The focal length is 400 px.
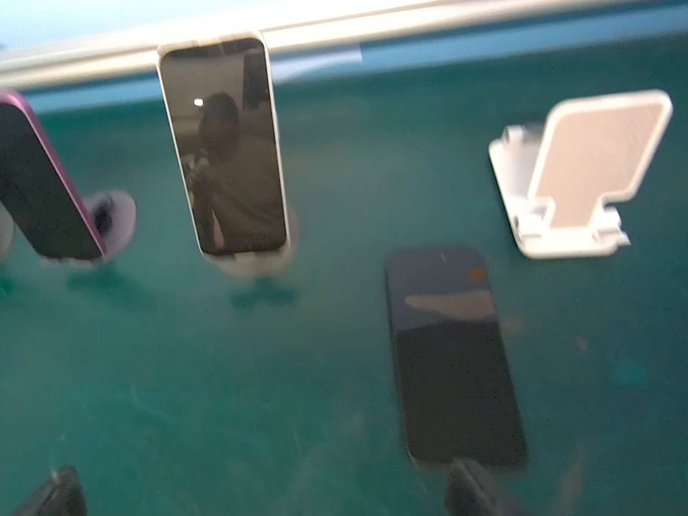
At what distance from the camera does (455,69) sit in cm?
46.4

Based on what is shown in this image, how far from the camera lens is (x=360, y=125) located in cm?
42.7

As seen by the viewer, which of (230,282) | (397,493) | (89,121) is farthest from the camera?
(89,121)

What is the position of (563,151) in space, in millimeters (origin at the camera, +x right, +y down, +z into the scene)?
(139, -66, 304)

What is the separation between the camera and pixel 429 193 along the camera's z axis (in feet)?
1.253

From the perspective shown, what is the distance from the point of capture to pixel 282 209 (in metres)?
0.292

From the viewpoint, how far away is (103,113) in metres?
0.455

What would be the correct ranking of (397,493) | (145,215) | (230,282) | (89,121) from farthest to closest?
1. (89,121)
2. (145,215)
3. (230,282)
4. (397,493)

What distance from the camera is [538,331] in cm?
32.1

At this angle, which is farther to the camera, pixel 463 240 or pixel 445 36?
pixel 445 36

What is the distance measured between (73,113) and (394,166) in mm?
405

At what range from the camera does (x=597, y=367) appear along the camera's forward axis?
30.9 centimetres

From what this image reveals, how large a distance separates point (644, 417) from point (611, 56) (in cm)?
33.2

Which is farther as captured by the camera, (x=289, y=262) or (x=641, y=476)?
(x=289, y=262)

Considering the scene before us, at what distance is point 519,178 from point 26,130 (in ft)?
1.246

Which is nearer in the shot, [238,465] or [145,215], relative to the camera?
[238,465]

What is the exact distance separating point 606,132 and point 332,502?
0.280 metres

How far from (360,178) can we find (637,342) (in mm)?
227

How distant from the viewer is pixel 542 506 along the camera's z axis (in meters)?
0.268

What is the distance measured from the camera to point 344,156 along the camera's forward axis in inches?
16.00

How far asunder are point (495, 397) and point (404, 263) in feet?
0.352

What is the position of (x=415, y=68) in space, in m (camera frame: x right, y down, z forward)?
(0.071, -0.194, 0.467)

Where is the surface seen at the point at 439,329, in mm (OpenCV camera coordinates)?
(64, 48, 314)
